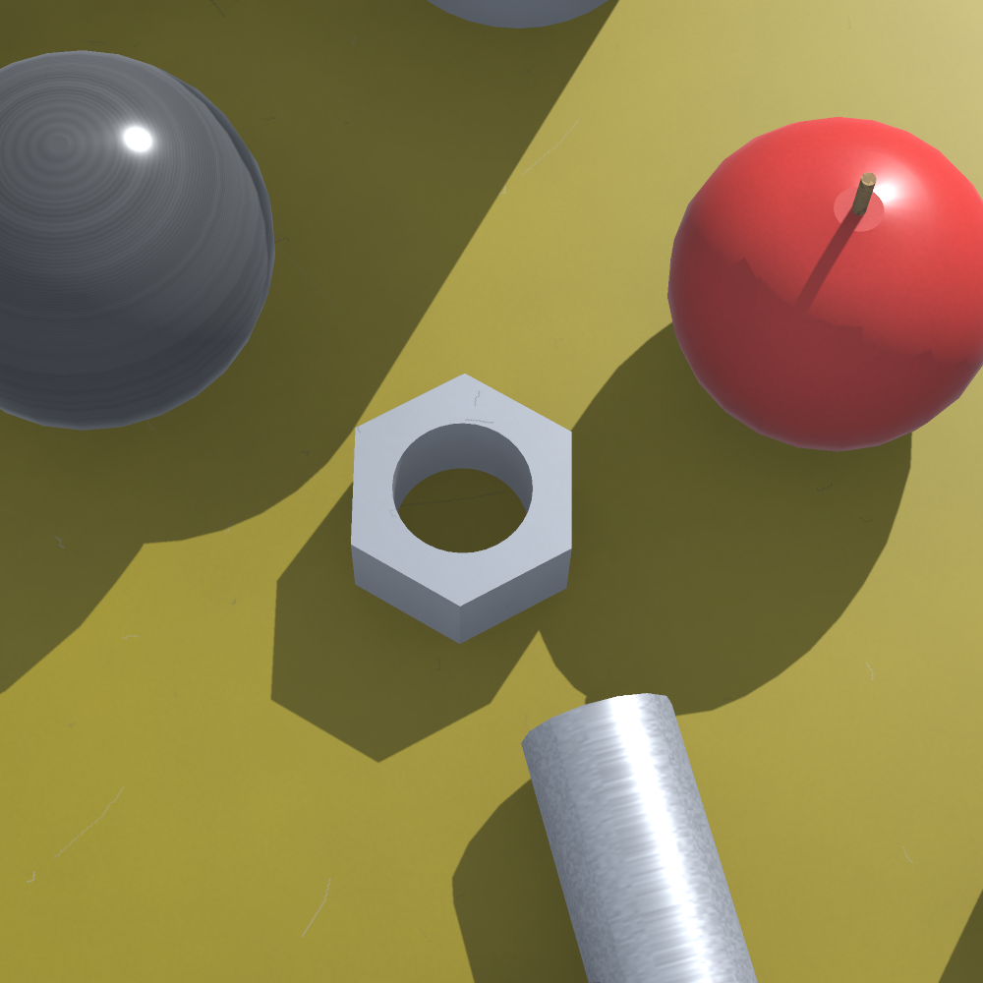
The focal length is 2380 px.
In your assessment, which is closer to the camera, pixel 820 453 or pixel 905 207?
pixel 905 207

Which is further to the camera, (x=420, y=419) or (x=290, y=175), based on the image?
(x=290, y=175)

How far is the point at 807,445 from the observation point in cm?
42.3

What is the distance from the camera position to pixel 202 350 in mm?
406

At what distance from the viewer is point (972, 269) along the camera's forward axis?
40.5 centimetres

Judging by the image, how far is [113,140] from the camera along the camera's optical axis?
1.285 ft

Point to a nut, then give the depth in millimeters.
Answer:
[458, 441], 430 millimeters

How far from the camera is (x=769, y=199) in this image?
0.405 metres

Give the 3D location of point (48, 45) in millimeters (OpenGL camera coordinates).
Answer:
(-89, 89, -475)

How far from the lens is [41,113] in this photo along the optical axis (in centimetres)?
39.3

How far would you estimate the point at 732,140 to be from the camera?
0.469 m

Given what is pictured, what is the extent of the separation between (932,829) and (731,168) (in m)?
0.121

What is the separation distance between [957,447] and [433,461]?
9.8 centimetres

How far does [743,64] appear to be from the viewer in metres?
0.476

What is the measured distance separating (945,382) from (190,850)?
154 mm

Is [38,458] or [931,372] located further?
[38,458]

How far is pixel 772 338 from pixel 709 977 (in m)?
0.107

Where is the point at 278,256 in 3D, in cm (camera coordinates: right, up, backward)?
(-4.1, 4.5, -45.8)
